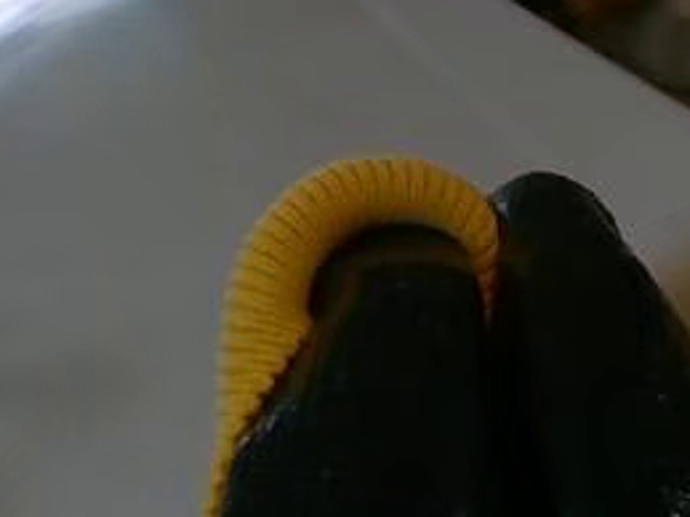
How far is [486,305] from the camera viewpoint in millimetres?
79

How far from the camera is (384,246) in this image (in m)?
0.081

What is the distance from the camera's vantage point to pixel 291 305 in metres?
0.079

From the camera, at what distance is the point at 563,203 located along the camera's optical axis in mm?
87

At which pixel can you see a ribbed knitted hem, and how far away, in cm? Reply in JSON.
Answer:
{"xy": [329, 203], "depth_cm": 8.2}

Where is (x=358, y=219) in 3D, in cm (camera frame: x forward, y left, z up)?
(8.2, -0.1, 0.3)

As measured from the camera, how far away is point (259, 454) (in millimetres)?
65

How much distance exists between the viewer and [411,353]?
0.067 metres

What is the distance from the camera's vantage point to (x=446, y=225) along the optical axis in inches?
3.30

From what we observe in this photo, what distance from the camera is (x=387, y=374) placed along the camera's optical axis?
0.216 feet
